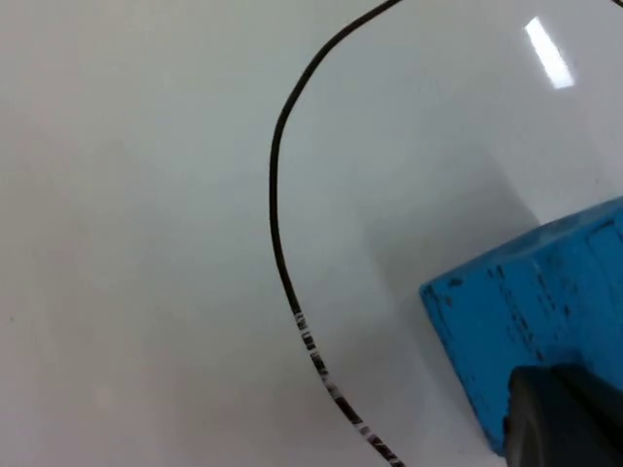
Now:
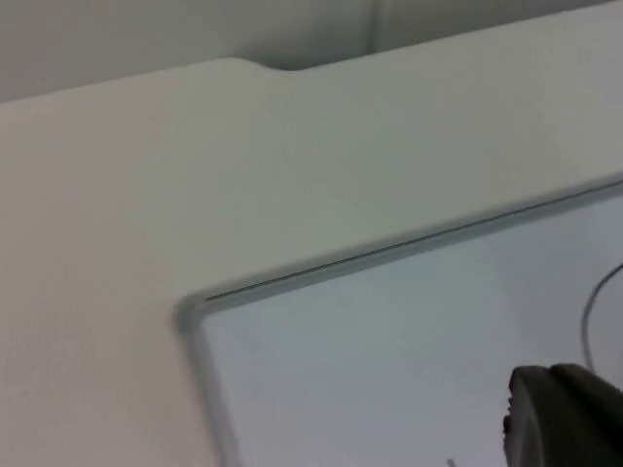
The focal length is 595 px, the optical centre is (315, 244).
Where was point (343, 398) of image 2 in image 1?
out of view
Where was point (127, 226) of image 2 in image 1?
out of view
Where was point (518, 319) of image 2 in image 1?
[135, 113]
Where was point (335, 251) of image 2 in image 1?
out of view
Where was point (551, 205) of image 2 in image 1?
out of view
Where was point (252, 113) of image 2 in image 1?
out of view
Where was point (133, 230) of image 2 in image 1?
out of view
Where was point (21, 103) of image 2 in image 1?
out of view
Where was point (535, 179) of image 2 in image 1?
out of view
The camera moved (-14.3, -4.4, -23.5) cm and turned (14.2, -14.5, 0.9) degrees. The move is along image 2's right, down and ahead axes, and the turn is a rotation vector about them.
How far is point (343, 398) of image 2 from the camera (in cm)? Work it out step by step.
Same point in image 1: out of view, so can't triangulate
Depth ≈ 37.8 cm
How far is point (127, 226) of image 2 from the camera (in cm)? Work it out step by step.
Same point in image 1: out of view, so can't triangulate
Depth ≈ 42.6 cm
